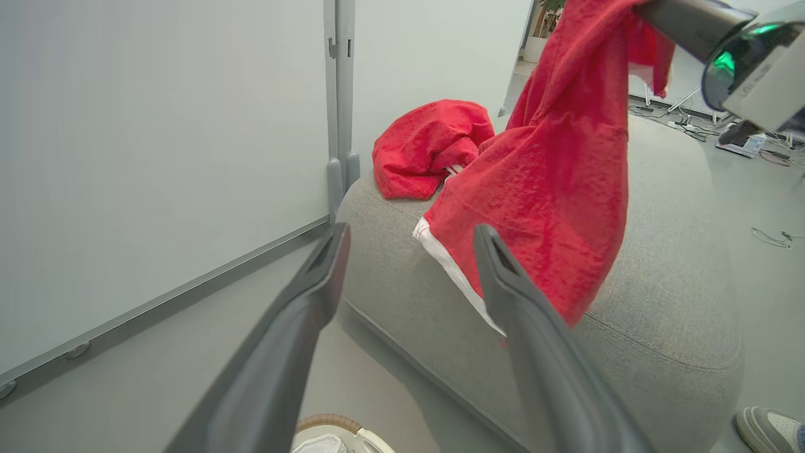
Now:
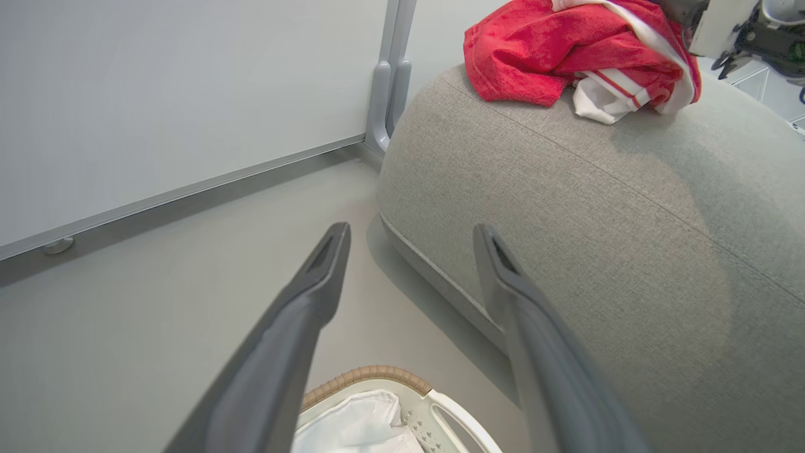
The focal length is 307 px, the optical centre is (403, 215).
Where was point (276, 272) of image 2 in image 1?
hidden
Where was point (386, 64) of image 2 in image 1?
[336, 160]
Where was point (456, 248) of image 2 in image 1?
[388, 310]
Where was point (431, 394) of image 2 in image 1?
[360, 431]
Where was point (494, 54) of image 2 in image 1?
[384, 167]
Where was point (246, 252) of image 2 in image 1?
[232, 334]
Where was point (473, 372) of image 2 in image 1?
[428, 414]
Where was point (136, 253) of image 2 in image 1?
[142, 347]
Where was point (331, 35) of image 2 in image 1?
[284, 151]
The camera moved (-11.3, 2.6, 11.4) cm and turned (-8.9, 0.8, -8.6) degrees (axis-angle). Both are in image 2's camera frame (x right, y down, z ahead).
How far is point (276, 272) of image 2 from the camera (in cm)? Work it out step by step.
Same point in image 1: hidden, so can't triangulate
Depth ~ 49.1 cm
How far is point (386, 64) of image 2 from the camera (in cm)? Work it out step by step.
Same point in image 1: (336, 160)
Lens distortion: small
With the camera's turn undone = (336, 160) rotated by (8.9, -0.8, 8.6) degrees = (342, 98)
Parallax in x = 342 - 386 = -44 px
Pixels from centre = 342 - 403 = -61 px
Depth = (focal length * move right - pixels from centre * move ahead) / parallax = (307 * (-11.3) - (-61) * 11.4) / (-44) = (-3469.1 - (-695.4)) / (-44) = -2773.7 / (-44) = 63.0 cm
